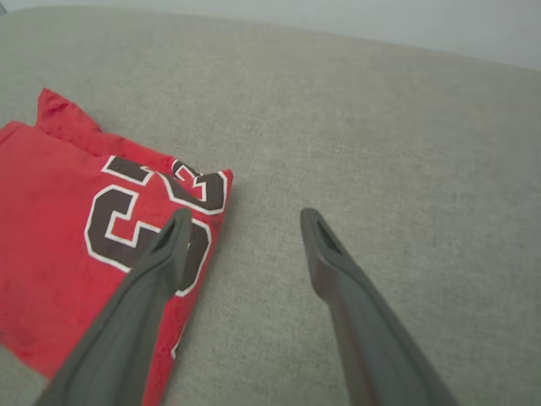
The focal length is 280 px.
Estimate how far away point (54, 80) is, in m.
0.317
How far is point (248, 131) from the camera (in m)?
0.247
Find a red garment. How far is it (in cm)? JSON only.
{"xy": [11, 255], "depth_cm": 17.1}
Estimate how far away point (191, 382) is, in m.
0.158
